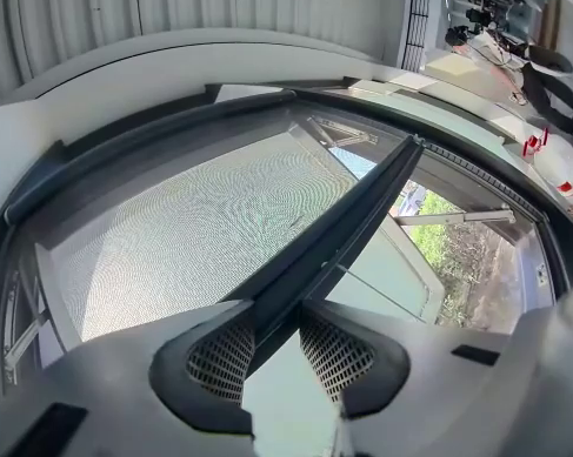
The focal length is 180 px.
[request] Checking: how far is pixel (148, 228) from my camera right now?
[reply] The depth is 31.2 cm.
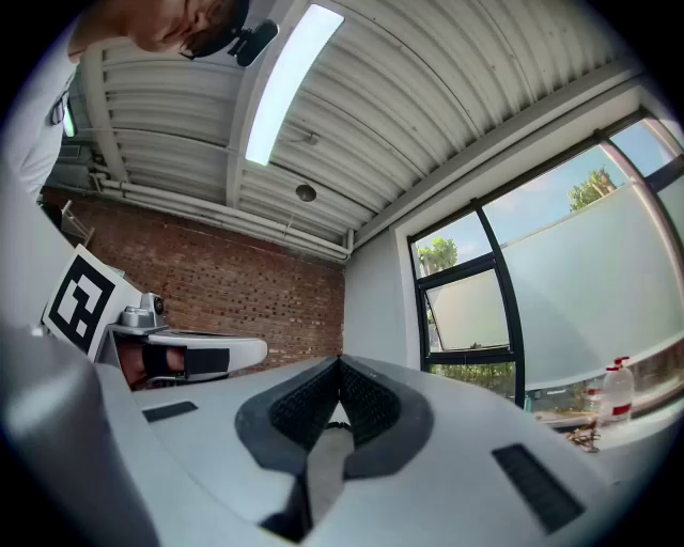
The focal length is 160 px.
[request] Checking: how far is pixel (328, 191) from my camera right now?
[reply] The depth is 181.1 cm.
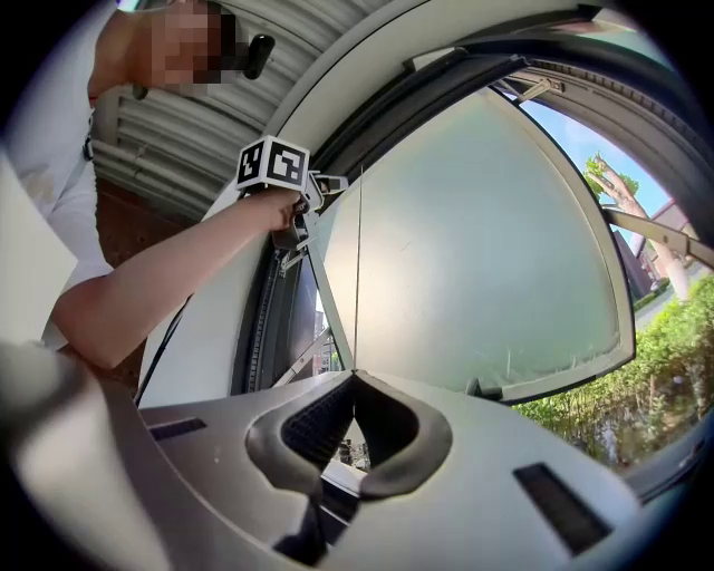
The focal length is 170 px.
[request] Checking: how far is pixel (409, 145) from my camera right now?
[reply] The depth is 40.3 cm.
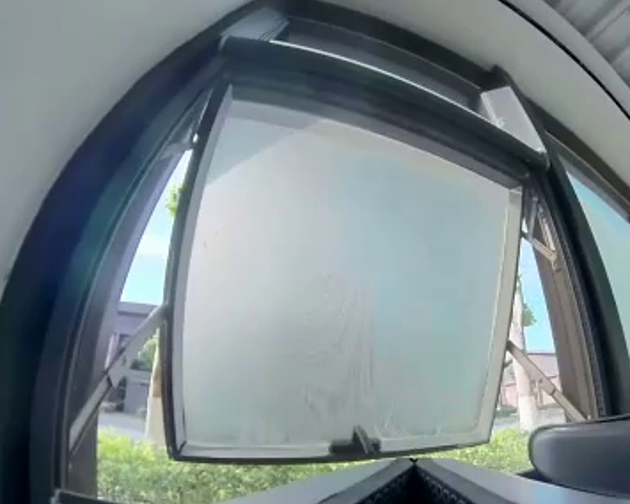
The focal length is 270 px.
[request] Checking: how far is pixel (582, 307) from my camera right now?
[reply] The depth is 35.8 cm.
